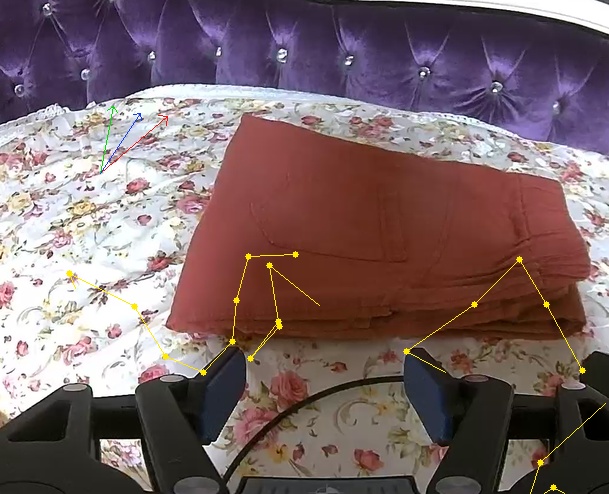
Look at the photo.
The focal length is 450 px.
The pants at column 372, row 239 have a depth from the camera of 317 millimetres.
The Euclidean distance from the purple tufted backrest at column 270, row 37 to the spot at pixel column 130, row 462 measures 534 millimetres.
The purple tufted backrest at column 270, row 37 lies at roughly 558 millimetres from the camera.
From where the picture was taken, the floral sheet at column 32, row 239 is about 346 millimetres away.
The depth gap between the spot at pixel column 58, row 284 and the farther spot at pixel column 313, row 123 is 190 millimetres.
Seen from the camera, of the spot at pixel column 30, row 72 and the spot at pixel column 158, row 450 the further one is the spot at pixel column 30, row 72.
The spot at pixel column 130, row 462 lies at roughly 224 millimetres from the camera.
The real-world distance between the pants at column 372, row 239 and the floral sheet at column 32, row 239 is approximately 298 millimetres.
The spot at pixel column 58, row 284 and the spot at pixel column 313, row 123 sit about 329 millimetres from each other.
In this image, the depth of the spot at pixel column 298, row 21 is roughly 541 millimetres.
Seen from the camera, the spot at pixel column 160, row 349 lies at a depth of 275 millimetres.
